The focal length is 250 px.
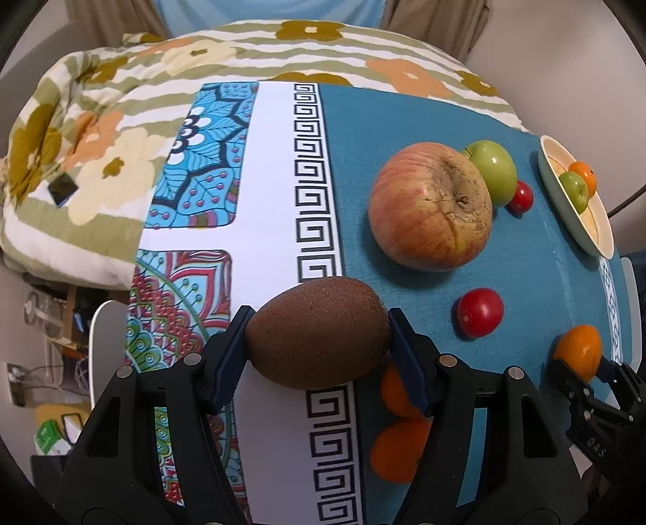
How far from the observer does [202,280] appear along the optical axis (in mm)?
128

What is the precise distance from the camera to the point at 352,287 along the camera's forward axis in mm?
99

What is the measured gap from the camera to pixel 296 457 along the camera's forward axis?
9.4 cm

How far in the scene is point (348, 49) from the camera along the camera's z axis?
64.5 cm

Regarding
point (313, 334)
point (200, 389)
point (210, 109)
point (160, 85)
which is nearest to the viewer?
point (200, 389)

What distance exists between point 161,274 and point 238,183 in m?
0.08

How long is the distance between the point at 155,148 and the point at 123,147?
0.11 meters

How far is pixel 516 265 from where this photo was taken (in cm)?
15.9

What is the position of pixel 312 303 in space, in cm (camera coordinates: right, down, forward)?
(-0.3, 2.1, 9.3)

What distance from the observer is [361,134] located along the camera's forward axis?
19.4 cm

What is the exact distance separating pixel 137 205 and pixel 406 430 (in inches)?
18.08

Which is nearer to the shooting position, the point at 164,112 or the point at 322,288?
the point at 322,288

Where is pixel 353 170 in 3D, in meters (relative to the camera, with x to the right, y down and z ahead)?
(0.023, -0.056, 0.174)

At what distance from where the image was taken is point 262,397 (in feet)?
0.35

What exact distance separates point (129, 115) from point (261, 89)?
0.56 meters

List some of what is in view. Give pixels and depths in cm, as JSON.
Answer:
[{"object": "kiwi", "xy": [319, 332], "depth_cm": 8.8}]

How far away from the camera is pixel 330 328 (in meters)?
0.09

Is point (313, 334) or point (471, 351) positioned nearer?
point (313, 334)
